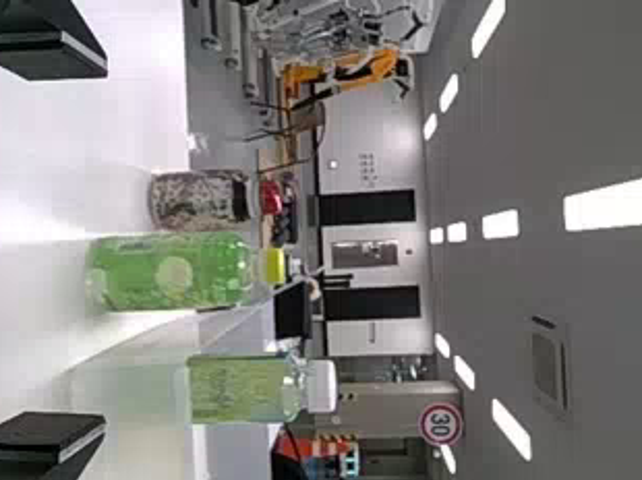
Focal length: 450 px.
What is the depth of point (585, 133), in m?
3.345
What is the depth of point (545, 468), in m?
4.096
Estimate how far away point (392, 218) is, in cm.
698.2
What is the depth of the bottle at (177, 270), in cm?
34.9
